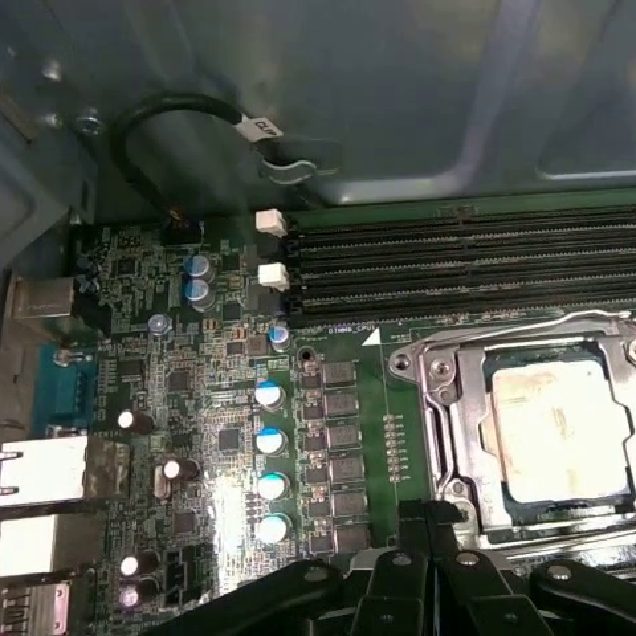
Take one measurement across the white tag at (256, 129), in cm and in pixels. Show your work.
Actual size ≈ 1.4 cm
Edges: (234, 127), (282, 133)
Size in pixels = √((282 − 234)² + (133 − 127)²) = 48 px
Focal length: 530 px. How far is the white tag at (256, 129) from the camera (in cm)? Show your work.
Depth = focal length × actual size / size in pixels = 530 × 1.4 / 48 = 15.5 cm
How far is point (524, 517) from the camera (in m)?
0.164
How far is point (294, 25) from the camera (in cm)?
12.8
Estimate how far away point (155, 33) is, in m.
0.124
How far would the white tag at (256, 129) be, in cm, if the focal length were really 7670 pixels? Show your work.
Depth = focal length × actual size / size in pixels = 7670 × 1.4 / 48 = 223.7 cm
